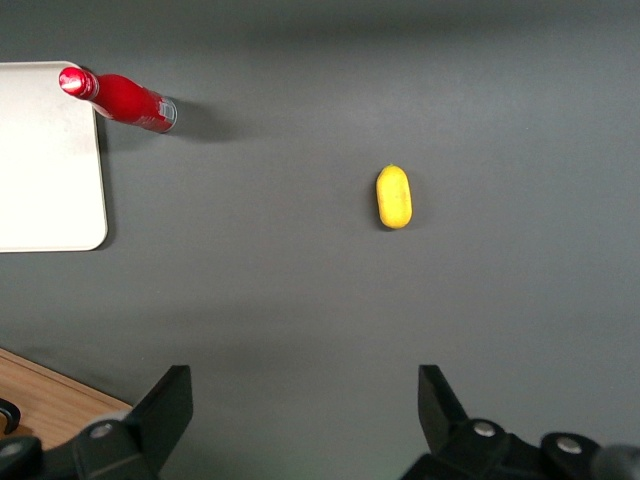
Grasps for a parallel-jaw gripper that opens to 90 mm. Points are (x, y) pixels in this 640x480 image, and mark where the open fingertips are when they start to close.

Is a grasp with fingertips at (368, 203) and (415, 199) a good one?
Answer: Yes

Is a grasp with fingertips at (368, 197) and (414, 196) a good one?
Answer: Yes

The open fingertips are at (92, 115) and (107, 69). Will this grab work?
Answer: Yes

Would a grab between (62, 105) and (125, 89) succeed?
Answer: Yes

